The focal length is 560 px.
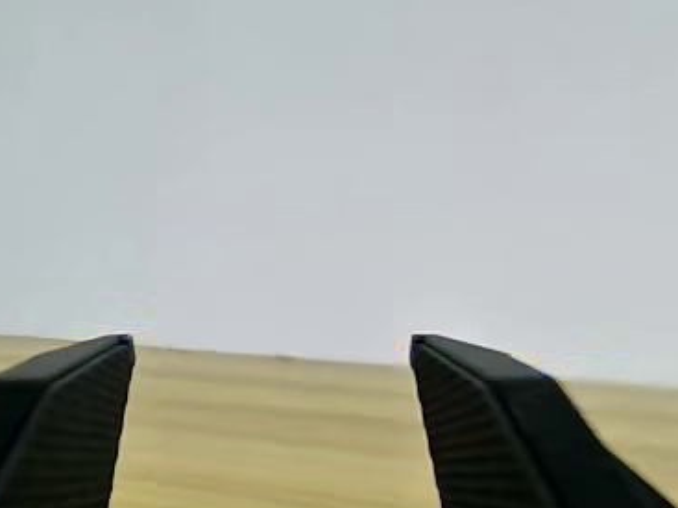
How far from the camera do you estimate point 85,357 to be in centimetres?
7.9

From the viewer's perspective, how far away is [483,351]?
0.088m

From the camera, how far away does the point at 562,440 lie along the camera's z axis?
0.214 feet

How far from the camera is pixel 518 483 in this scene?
0.211 ft

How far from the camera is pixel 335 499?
371 millimetres

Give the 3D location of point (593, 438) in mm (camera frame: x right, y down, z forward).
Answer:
(29, 21, 66)

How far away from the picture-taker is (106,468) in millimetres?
86

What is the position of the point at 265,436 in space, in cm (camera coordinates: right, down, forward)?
(-6.5, 16.2, 48.0)

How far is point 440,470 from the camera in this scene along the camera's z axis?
91 millimetres

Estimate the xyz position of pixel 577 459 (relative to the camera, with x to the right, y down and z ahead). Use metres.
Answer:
(0.026, 0.023, 0.063)

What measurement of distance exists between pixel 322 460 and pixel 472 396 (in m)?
0.389

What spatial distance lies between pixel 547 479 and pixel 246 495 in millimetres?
346

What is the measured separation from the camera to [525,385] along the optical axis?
0.073 metres

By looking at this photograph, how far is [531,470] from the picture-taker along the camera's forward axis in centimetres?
6.3
